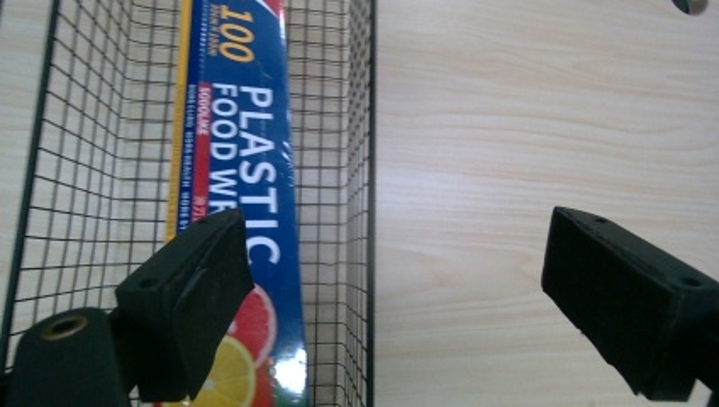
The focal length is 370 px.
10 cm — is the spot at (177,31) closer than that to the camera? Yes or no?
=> No.
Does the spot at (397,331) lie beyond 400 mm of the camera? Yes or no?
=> No.
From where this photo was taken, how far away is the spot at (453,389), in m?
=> About 0.251 m.
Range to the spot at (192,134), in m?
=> About 0.151 m.
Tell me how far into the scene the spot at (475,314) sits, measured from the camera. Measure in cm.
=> About 26.2 cm.
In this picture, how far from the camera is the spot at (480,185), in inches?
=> About 10.9 in.
